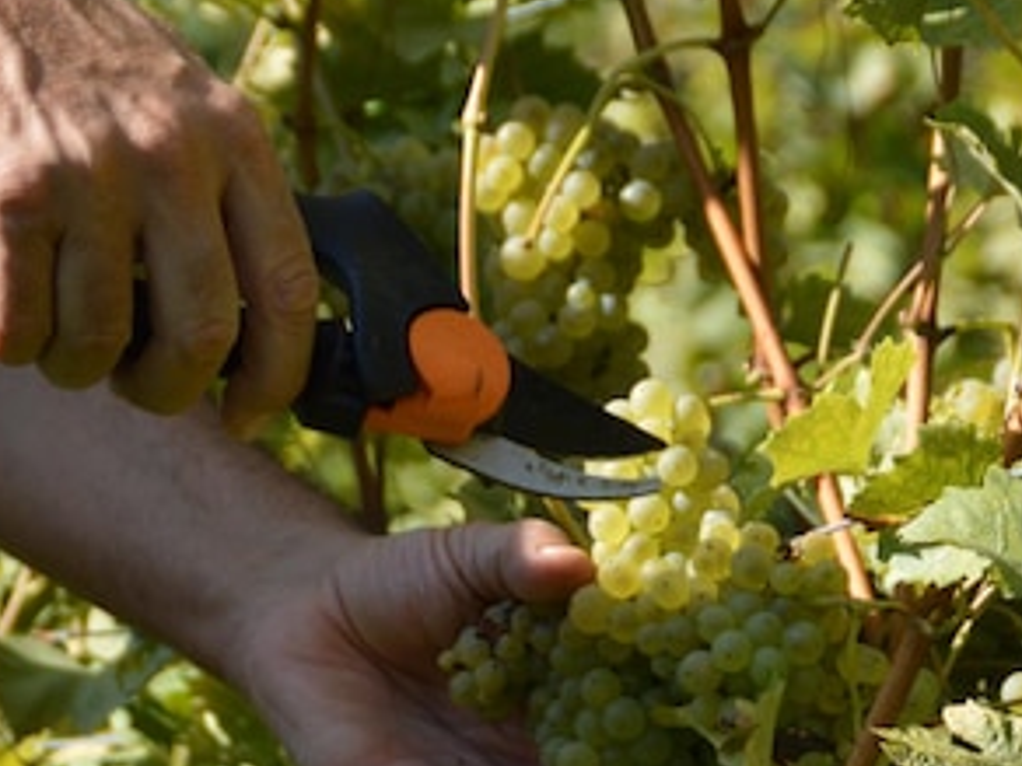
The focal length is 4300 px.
- Looking at this photo, what's the depth of the pruning shears seen at x=442, y=365 (cm)? Round it.
- 112 centimeters
- Tell me whether the point at x=197, y=288 is closer to the camera than the point at x=215, y=564.
- yes
- Camera-to-point at x=498, y=655 range (cm)? Round it.
- 114 centimeters
- dist the pruning shears seen at x=442, y=365 to the point at x=498, y=655 (cm)? Round it.
- 8 centimeters
- Tell me the distance between the camera and the point at x=484, y=417. Use cm. Round it.
- 113 centimeters
